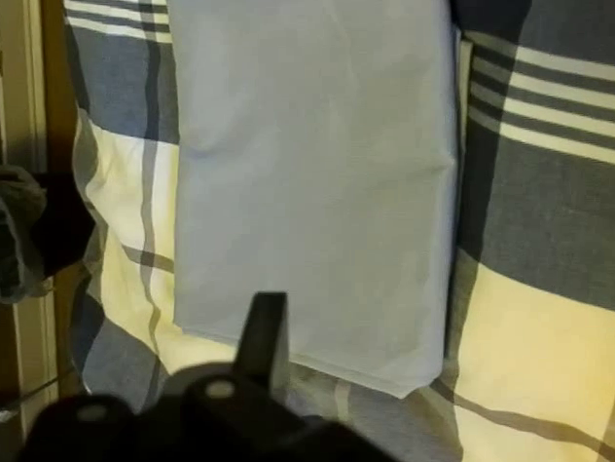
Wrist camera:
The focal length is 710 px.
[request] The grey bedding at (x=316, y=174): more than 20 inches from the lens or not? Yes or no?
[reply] No
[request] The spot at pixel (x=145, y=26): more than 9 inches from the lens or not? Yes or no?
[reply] Yes
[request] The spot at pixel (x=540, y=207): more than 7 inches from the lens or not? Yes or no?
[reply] Yes
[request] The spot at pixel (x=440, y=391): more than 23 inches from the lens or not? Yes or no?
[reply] No
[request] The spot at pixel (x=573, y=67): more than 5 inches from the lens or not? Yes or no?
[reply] Yes
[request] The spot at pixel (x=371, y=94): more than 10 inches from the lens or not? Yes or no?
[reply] Yes
